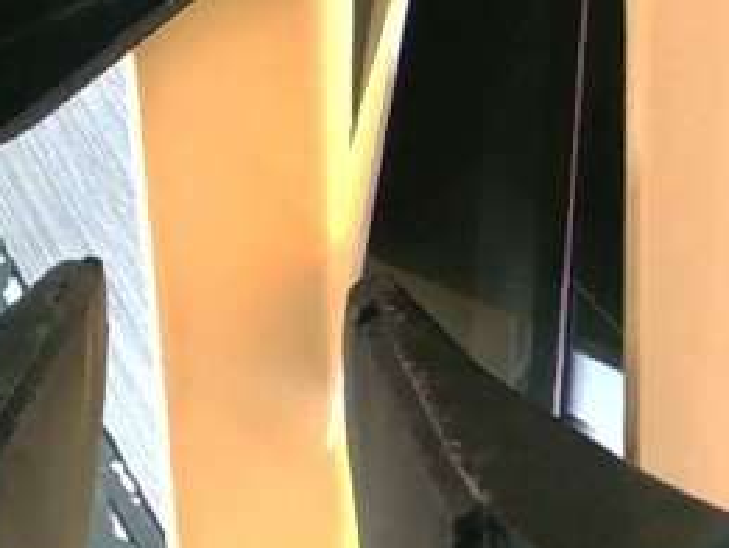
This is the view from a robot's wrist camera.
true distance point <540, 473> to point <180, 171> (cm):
10.6
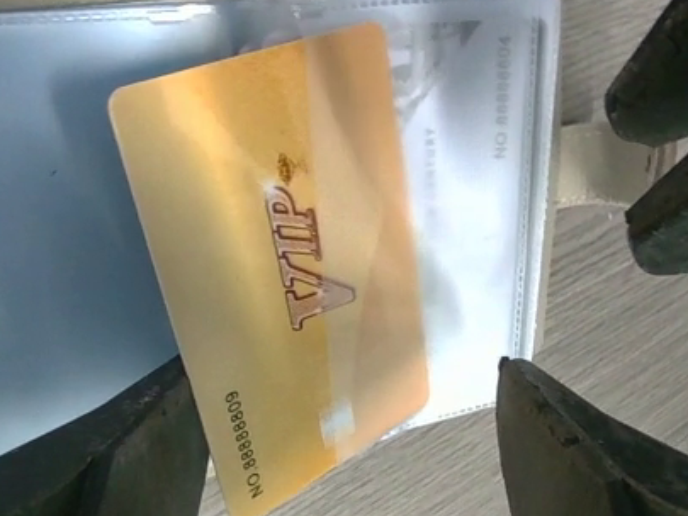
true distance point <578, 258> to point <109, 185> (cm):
13.1
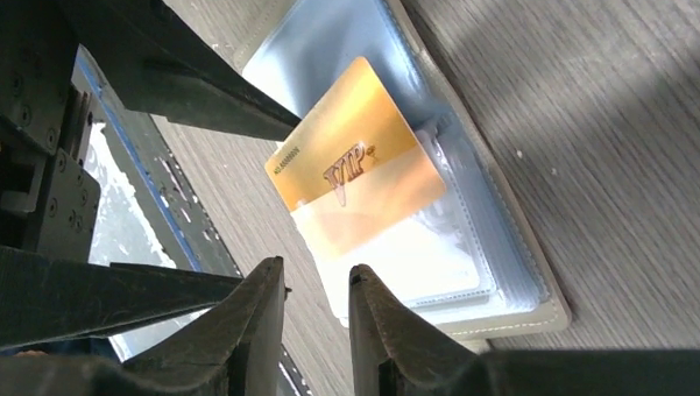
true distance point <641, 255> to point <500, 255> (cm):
3.8
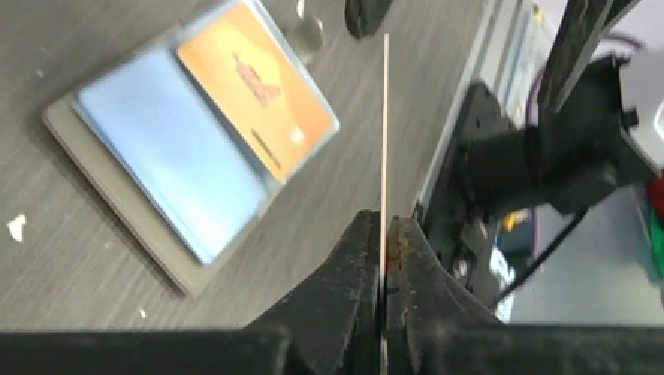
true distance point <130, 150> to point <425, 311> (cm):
23.1
